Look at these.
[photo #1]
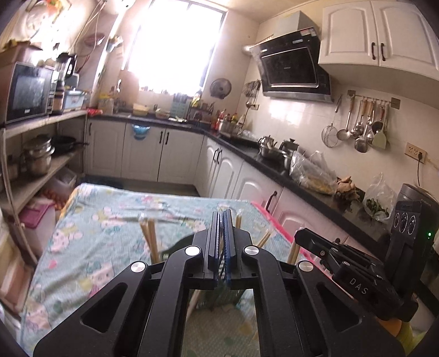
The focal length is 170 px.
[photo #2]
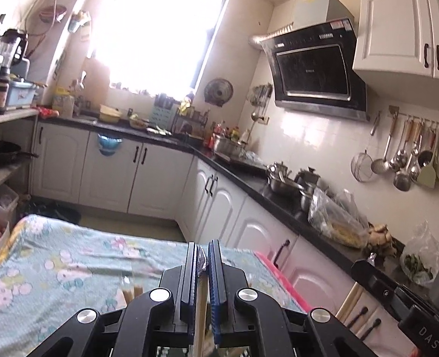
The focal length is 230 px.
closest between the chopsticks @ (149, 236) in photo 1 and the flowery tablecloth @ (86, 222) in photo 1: chopsticks
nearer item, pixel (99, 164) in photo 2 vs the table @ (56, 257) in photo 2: table @ (56, 257) in photo 2
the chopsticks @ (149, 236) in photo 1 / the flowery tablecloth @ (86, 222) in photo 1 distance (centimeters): 31.1
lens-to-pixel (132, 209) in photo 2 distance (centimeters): 177.9
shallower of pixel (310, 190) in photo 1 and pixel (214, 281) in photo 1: pixel (214, 281) in photo 1
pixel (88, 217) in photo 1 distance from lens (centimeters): 40.6
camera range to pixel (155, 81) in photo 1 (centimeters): 189.7
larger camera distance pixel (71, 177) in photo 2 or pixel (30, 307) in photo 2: pixel (71, 177) in photo 2
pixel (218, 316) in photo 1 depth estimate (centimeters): 26.9
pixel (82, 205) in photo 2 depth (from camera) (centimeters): 159.7
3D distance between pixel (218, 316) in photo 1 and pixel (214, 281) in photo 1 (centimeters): 30.8
